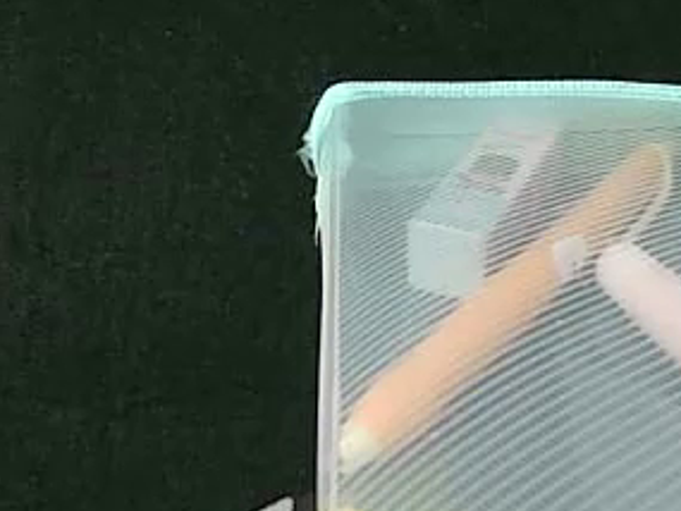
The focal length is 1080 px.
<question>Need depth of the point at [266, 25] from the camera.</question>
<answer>about 13.0 inches</answer>
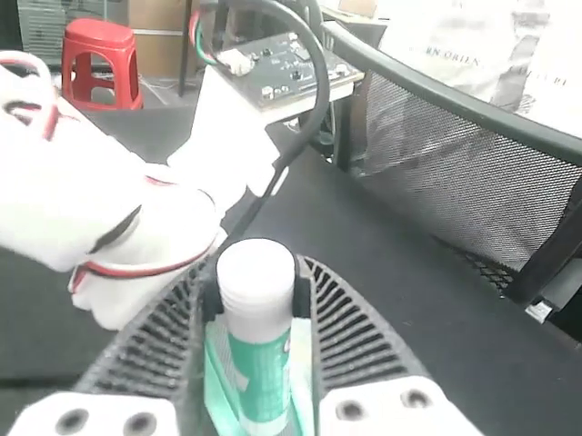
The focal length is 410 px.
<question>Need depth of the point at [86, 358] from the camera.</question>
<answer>about 11.6 inches</answer>
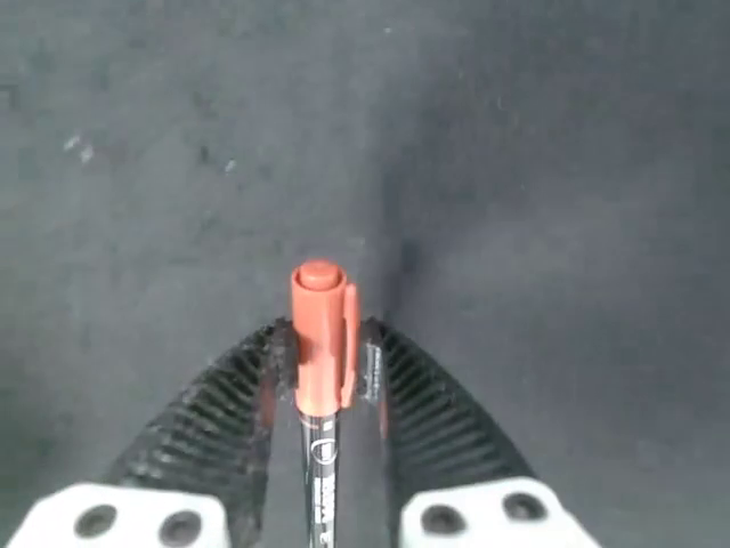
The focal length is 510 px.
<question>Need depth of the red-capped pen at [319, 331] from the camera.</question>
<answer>about 4.9 inches</answer>
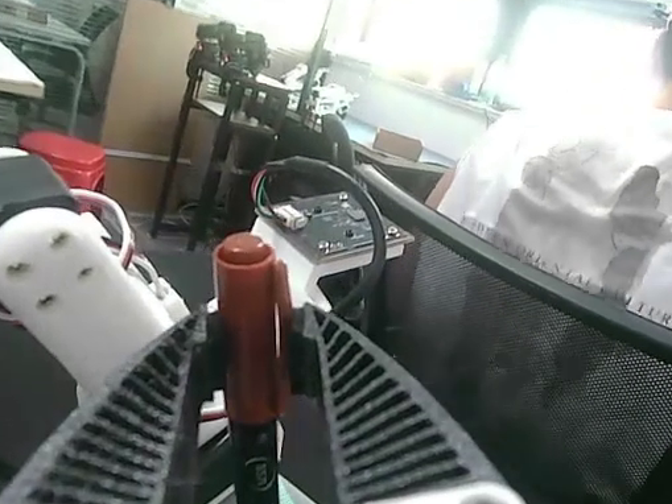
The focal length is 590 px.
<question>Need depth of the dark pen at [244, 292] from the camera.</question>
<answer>about 5.0 inches</answer>
